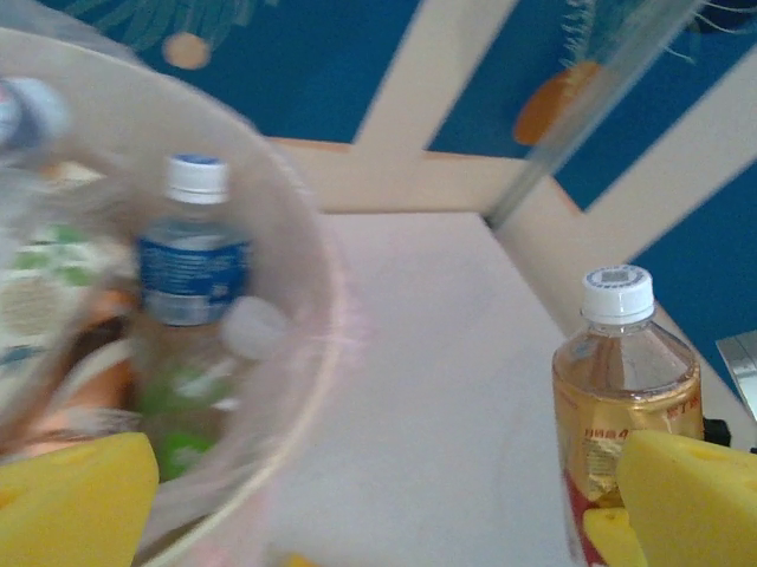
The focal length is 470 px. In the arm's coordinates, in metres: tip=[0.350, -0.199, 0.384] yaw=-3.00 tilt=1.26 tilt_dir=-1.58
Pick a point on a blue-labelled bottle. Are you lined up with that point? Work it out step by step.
Blue-labelled bottle: at (195, 253)
Spot straight below the gripper: below the image
Error right in the image: about -0.061 m
Error up in the image: about 0.147 m
Image right, in the arm's axes = (cos(yaw), sin(yaw)) = (cos(-3.00), sin(-3.00)) = (-0.990, -0.141)
Image up, in the arm's axes = (-sin(yaw), cos(yaw)) = (0.141, -0.990)
Move = error right * image right + error up * image up = -0.061 * (-0.990, -0.141) + 0.147 * (0.141, -0.990) = (0.081, -0.137) m
Goal = tip + move = (0.350, -0.199) + (0.081, -0.137) = (0.431, -0.336) m
Distance to move = sqrt(0.081^2 + (-0.137)^2) = 0.159 m
Lined up (within 0.02 m)? 0.159 >= 0.02, so no
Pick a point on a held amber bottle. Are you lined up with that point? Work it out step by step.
Held amber bottle: at (621, 391)
Spot straight below the gripper: below the image
Error right in the image: about 0.138 m
Error up in the image: about 0.072 m
Image right, in the arm's axes = (cos(yaw), sin(yaw)) = (cos(-3.00), sin(-3.00)) = (-0.990, -0.141)
Image up, in the arm's axes = (-sin(yaw), cos(yaw)) = (0.141, -0.990)
Move = error right * image right + error up * image up = 0.138 * (-0.990, -0.141) + 0.072 * (0.141, -0.990) = (-0.126, -0.091) m
Goal = tip + move = (0.350, -0.199) + (-0.126, -0.091) = (0.224, -0.290) m
Distance to move = sqrt((-0.126)^2 + (-0.091)^2) = 0.155 m
Lined up (within 0.02 m)? 0.155 >= 0.02, so no
